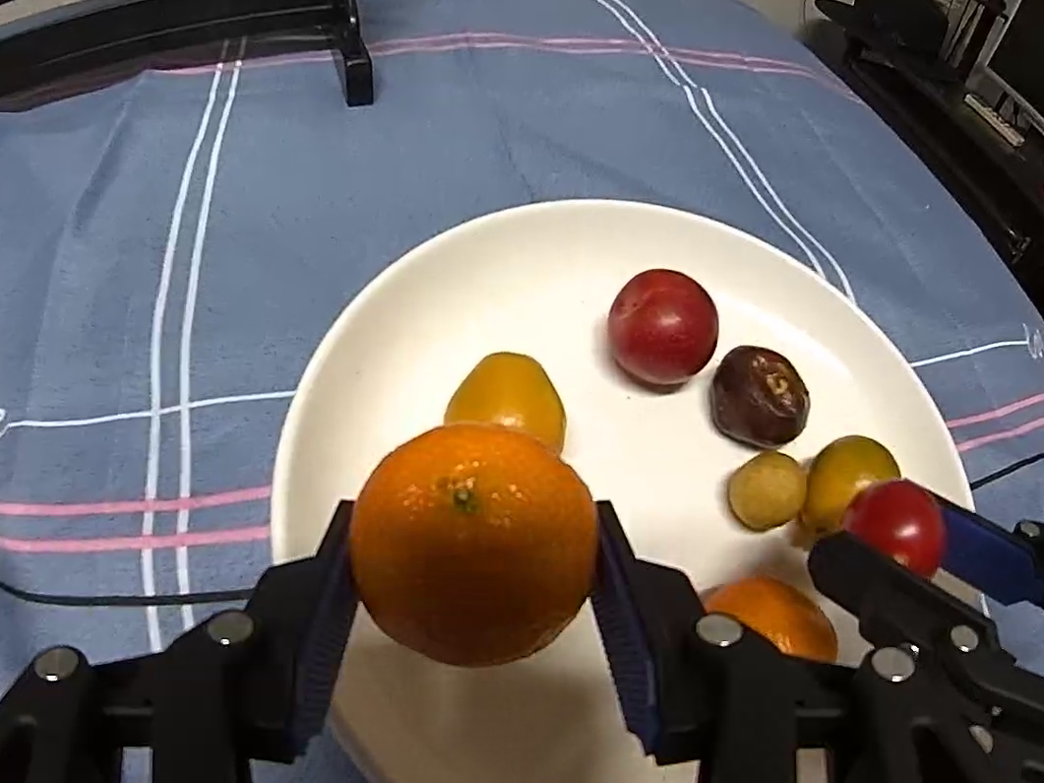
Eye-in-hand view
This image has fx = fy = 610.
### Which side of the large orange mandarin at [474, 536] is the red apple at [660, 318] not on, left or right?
left

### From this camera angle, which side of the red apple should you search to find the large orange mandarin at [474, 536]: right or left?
left

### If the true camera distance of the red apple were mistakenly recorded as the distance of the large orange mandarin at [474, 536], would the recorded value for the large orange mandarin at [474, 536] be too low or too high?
too high

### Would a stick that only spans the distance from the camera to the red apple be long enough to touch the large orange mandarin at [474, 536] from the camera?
yes

